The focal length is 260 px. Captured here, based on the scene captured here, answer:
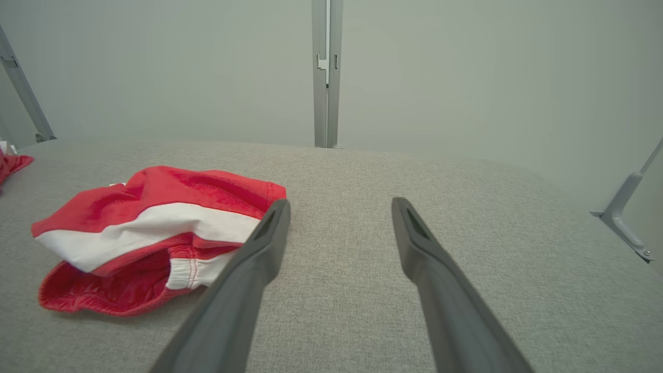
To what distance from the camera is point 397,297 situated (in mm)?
218

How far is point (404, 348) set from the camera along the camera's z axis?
0.186m

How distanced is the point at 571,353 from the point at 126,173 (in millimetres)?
544

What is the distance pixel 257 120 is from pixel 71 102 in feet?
2.151

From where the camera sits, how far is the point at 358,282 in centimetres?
22.8

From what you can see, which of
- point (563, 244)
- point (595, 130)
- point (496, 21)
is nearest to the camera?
point (563, 244)

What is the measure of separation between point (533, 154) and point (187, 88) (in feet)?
3.574

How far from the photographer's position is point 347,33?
0.666 meters

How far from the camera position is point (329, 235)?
0.897ft

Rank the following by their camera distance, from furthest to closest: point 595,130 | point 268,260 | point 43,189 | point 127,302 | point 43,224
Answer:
point 595,130, point 43,189, point 127,302, point 43,224, point 268,260

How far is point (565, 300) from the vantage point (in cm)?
22.3

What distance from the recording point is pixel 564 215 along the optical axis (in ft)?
1.101

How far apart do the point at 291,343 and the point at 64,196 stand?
0.366m

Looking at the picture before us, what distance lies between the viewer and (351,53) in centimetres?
69.0

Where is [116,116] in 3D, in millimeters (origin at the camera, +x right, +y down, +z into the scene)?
(-718, -233, 838)

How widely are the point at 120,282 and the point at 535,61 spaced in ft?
3.072

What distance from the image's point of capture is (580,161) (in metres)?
0.765

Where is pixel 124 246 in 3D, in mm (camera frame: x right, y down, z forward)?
(-146, 43, 177)

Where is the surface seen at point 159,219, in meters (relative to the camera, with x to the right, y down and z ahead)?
(-0.126, 0.025, 0.187)

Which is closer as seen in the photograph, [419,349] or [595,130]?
[419,349]

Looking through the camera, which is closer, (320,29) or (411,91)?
(320,29)

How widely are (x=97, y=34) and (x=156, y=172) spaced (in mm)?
829
